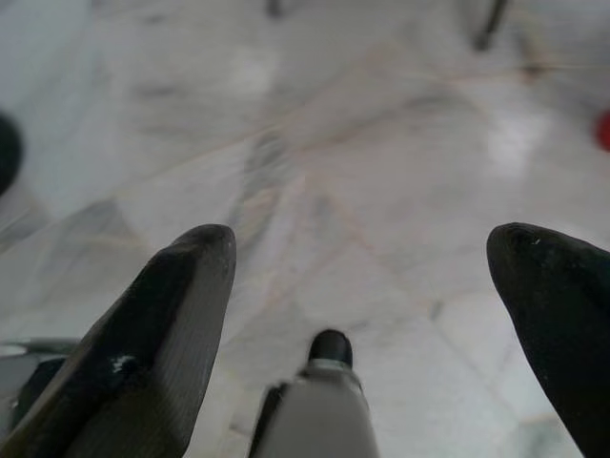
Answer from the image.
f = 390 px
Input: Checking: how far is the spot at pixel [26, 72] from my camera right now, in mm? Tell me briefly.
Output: The spot at pixel [26, 72] lies at roughly 851 millimetres from the camera.
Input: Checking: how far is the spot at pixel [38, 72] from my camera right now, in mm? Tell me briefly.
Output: The spot at pixel [38, 72] lies at roughly 846 millimetres from the camera.
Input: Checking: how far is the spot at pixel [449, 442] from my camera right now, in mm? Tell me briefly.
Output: The spot at pixel [449, 442] lies at roughly 565 millimetres from the camera.
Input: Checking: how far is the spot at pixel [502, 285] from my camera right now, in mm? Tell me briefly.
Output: The spot at pixel [502, 285] lies at roughly 95 millimetres from the camera.
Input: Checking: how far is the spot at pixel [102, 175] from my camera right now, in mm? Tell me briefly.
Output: The spot at pixel [102, 175] lies at roughly 797 millimetres from the camera.
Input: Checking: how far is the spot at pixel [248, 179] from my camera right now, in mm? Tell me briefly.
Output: The spot at pixel [248, 179] lies at roughly 716 millimetres from the camera.
